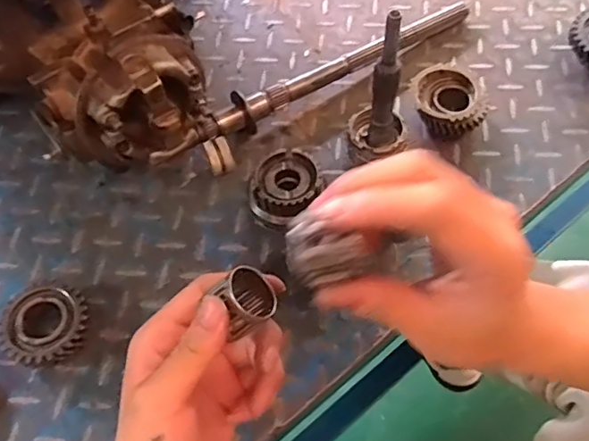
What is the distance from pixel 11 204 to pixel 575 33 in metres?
0.570

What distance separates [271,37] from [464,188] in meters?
0.439

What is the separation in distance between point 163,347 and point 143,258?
20.7cm

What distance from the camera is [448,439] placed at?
1005 millimetres

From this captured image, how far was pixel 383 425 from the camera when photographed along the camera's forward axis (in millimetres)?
1034

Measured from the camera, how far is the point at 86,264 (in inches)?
18.95

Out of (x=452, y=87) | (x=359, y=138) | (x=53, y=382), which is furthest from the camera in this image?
(x=452, y=87)

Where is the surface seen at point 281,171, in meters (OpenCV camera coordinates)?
(-0.012, -0.041, 0.478)

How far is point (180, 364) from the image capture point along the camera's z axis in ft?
0.841

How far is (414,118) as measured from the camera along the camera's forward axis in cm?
54.4

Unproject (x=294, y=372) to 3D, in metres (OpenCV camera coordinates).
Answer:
(0.000, 0.119, 0.425)

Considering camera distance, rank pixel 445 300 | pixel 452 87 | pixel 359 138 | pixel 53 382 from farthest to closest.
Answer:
pixel 452 87 > pixel 359 138 > pixel 53 382 > pixel 445 300

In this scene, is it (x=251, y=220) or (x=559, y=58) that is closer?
(x=251, y=220)

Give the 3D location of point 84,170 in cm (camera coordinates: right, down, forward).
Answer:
(-20.0, -4.7, 52.8)

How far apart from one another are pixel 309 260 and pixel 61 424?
11.69 inches

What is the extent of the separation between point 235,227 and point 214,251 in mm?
28

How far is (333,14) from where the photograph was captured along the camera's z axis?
24.24 inches

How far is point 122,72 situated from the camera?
0.425 m

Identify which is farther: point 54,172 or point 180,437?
point 54,172

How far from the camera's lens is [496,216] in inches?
8.87

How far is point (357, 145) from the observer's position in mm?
469

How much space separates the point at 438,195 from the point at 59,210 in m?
0.403

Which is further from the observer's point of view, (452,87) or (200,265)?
(452,87)
